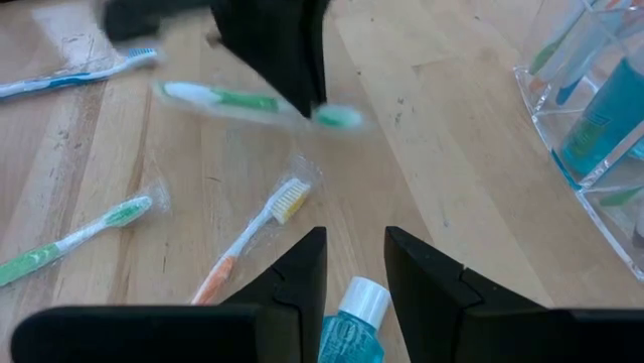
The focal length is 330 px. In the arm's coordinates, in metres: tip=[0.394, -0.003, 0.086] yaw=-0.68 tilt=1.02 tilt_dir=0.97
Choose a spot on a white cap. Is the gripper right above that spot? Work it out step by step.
White cap: pixel (365, 299)
Going straight down, the gripper lands at: (361, 300)
Gap right in the image ≈ 0.002 m
Gap up in the image ≈ 0.000 m
Image right, in the arm's axes = (cos(yaw), sin(yaw)) = (cos(-0.68), sin(-0.68)) = (0.778, -0.629)
Image up, in the arm's axes = (-sin(yaw), cos(yaw)) = (0.629, 0.778)
Move = gap right * image right + gap up * image up = 0.002 * (0.778, -0.629) + 0.000 * (0.629, 0.778) = (0.002, -0.001) m
Goal = tip + move = (0.394, -0.003) + (0.002, -0.001) = (0.396, -0.004) m
Length of the move = sqrt(0.002^2 + (-0.001)^2) = 0.002 m
Lined up (within 0.02 m)? 0.002 < 0.02, so yes
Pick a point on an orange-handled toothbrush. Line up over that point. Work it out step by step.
Orange-handled toothbrush: pixel (234, 249)
Going straight down, the gripper lands at: (361, 300)
Gap right in the image ≈ -0.077 m
Gap up in the image ≈ 0.038 m
Image right, in the arm's axes = (cos(yaw), sin(yaw)) = (cos(-0.68), sin(-0.68)) = (0.778, -0.629)
Image up, in the arm's axes = (-sin(yaw), cos(yaw)) = (0.629, 0.778)
Move = gap right * image right + gap up * image up = -0.077 * (0.778, -0.629) + 0.038 * (0.629, 0.778) = (-0.036, 0.078) m
Goal = tip + move = (0.394, -0.003) + (-0.036, 0.078) = (0.358, 0.075) m
Length of the move = sqrt((-0.036)^2 + 0.078^2) = 0.086 m
Lined up to begin with (within 0.02 m)? 0.086 >= 0.02, so no
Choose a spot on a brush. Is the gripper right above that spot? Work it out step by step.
Brush: pixel (252, 103)
Going straight down, the gripper lands at: (361, 300)
Gap right in the image ≈ -0.083 m
Gap up in the image ≈ 0.171 m
Image right, in the arm's axes = (cos(yaw), sin(yaw)) = (cos(-0.68), sin(-0.68)) = (0.778, -0.629)
Image up, in the arm's axes = (-sin(yaw), cos(yaw)) = (0.629, 0.778)
Move = gap right * image right + gap up * image up = -0.083 * (0.778, -0.629) + 0.171 * (0.629, 0.778) = (0.043, 0.185) m
Goal = tip + move = (0.394, -0.003) + (0.043, 0.185) = (0.437, 0.182) m
Length of the move = sqrt(0.043^2 + 0.185^2) = 0.190 m
Lined up (within 0.02 m)? 0.190 >= 0.02, so no
